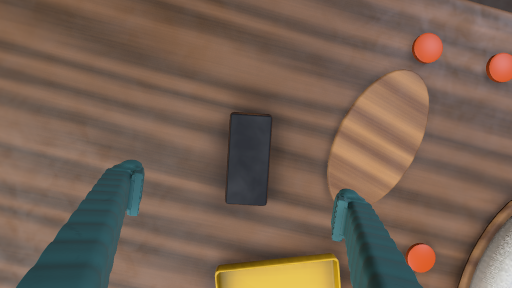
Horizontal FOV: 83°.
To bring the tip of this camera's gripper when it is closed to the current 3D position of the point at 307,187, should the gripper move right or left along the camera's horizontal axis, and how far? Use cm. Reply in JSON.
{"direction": "right", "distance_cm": 9.4}

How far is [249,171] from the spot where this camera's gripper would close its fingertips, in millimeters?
98

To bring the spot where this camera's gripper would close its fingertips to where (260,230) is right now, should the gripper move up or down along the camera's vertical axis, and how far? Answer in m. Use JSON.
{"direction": "down", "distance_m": 0.075}

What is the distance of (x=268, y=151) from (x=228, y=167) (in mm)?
59

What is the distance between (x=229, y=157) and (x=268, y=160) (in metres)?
0.053

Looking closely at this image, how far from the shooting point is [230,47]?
1.376 feet

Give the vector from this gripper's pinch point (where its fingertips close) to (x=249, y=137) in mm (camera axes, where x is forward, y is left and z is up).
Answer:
(95, -8, 63)

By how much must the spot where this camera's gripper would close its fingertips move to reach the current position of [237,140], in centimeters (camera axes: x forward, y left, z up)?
(9.4, 0.8, 5.9)

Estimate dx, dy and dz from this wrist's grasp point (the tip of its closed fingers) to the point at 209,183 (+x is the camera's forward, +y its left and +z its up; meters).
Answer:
(0.128, 0.052, -0.004)

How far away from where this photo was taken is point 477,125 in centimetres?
44.4

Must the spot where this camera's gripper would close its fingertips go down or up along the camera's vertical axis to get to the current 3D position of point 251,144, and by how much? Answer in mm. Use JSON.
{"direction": "up", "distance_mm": 54}

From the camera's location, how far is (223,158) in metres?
0.426

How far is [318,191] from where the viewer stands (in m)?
0.435

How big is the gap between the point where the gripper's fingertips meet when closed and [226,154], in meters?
0.136

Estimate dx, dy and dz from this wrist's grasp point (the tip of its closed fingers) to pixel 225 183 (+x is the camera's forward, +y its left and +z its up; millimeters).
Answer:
(130, 28, -4)

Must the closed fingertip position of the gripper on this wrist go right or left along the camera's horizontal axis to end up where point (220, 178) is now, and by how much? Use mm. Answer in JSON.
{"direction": "left", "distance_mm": 36}

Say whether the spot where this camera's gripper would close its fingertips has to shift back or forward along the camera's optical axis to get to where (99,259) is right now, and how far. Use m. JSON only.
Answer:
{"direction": "back", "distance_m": 0.191}

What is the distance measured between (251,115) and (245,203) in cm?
12.0

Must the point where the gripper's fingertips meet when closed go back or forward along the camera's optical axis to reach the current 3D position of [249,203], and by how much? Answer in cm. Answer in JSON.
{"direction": "forward", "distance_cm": 9.9}

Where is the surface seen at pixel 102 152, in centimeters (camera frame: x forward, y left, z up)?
(41.6, 22.1, -1.2)
